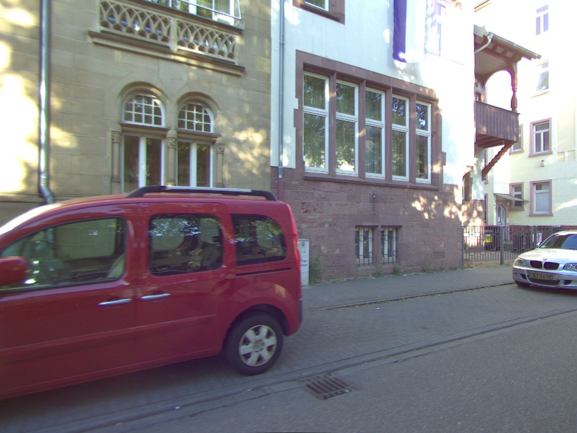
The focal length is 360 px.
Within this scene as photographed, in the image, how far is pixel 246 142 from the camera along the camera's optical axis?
776 cm

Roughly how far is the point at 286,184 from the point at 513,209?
23730 millimetres

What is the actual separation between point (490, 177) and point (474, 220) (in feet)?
31.1

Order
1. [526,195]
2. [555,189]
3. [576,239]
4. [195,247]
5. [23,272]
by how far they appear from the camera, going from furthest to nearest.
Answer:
1. [526,195]
2. [555,189]
3. [576,239]
4. [195,247]
5. [23,272]

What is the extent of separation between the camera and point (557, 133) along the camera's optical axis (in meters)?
22.9

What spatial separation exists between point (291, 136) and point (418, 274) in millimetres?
4925

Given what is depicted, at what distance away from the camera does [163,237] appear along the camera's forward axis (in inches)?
131

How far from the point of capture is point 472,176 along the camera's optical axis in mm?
17396

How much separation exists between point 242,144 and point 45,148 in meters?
3.52

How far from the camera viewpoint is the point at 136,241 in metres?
3.14

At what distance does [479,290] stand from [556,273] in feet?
5.38

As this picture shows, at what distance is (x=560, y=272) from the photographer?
305 inches

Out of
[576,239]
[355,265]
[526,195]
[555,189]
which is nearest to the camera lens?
[355,265]

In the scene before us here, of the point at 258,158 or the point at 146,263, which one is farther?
the point at 258,158

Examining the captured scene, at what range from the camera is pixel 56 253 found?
283 centimetres

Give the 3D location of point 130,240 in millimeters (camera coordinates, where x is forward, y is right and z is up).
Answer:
(3147, -1390, -202)

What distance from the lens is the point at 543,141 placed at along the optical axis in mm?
23464

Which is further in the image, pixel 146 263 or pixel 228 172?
pixel 228 172

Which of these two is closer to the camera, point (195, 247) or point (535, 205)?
point (195, 247)

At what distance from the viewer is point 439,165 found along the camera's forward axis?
10857 mm

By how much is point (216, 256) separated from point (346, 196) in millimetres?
6097

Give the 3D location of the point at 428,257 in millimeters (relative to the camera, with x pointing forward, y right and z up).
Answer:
(10558, 4206, -1169)

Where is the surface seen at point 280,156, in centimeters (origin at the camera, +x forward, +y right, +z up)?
(813, -17, 131)
